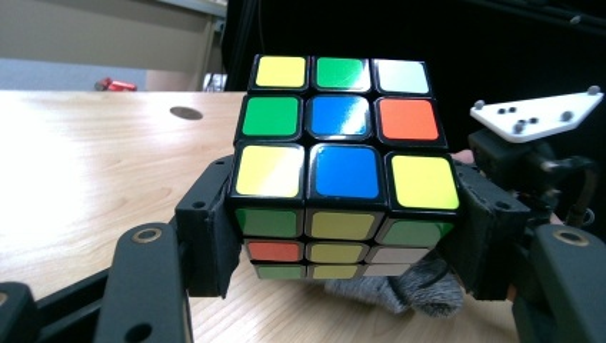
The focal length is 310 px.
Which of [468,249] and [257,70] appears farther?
[257,70]

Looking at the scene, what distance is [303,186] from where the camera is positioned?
0.082m

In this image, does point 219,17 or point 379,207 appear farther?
point 219,17

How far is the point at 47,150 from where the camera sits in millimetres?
290

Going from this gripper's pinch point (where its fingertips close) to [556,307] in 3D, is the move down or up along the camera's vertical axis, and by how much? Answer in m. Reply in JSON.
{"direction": "down", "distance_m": 0.017}

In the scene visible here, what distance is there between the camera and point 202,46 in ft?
5.845

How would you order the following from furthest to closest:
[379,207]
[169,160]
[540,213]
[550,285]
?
[169,160]
[540,213]
[379,207]
[550,285]

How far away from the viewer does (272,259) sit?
11.0cm

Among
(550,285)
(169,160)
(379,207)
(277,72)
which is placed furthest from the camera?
(169,160)

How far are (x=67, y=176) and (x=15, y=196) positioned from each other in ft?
0.135

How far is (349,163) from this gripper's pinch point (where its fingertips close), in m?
0.028

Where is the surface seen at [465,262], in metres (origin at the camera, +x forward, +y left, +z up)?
(0.081, -0.043, -0.024)

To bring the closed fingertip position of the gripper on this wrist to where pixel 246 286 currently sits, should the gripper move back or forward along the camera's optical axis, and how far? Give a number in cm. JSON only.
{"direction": "forward", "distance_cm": 11.8}

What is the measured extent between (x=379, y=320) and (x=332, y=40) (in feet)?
3.920

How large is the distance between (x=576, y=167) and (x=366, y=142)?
7.34 inches

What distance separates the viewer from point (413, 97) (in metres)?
0.096

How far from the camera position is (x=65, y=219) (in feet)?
0.753

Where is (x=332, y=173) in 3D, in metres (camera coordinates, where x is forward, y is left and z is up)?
(0.084, -0.008, -0.001)

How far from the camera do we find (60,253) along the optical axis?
0.670 feet

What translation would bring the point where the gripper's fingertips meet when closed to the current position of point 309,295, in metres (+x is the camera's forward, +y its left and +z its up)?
(0.130, 0.004, -0.091)

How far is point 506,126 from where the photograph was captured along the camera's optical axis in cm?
21.0

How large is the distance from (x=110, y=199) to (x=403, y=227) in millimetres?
261

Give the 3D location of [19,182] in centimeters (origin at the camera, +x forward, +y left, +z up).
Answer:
(24.6, 22.6, -0.9)

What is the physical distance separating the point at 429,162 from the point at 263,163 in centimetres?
4.6

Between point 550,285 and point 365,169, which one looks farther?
point 365,169

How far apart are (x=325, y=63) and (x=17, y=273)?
0.715 feet

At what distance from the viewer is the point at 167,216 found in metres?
0.267
